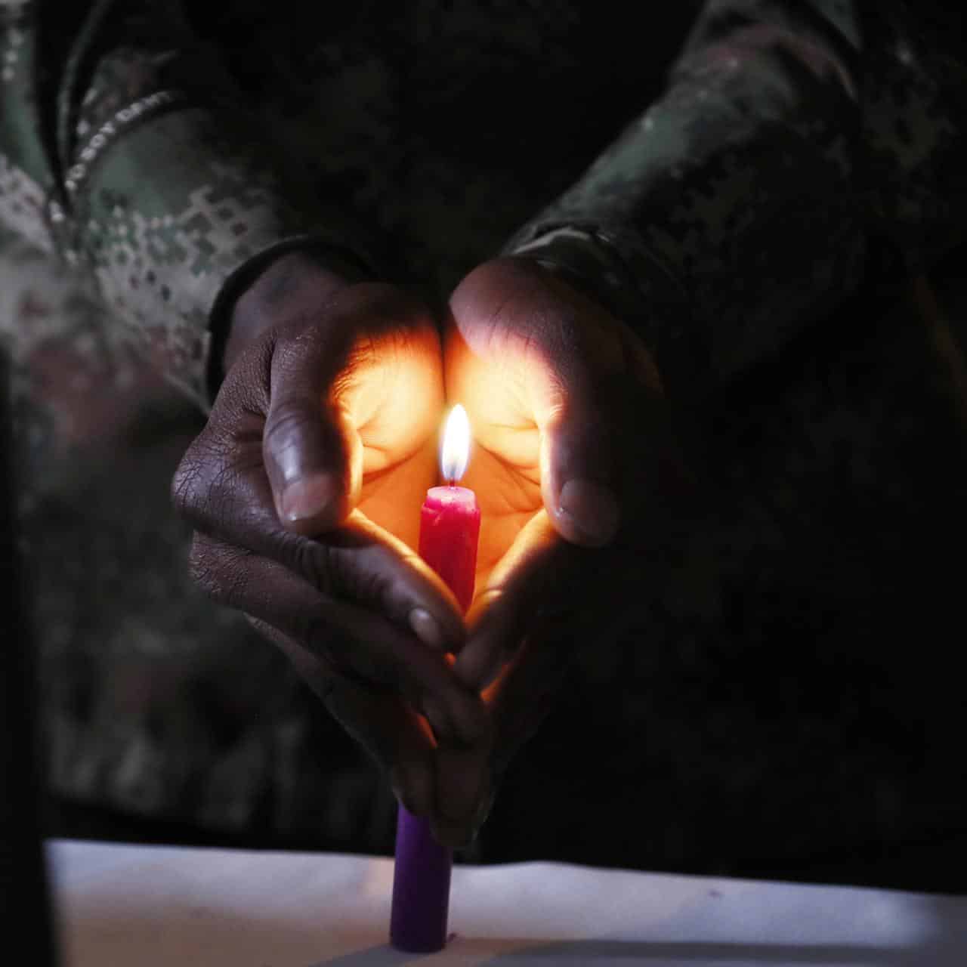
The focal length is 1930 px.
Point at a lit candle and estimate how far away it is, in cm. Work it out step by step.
Position in the image: (456, 570)
Edge pixels: (413, 953), (461, 409)
Size in the image = √((461 - 413)² + (953 - 409)²) = 546 px
Real size ≈ 18.5 cm
Distance = focal length · real size / size in the image = 1930 · 18.5 / 546 = 65.4 cm
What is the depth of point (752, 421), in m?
0.905
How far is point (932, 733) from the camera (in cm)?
88.8
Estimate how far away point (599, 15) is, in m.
0.929
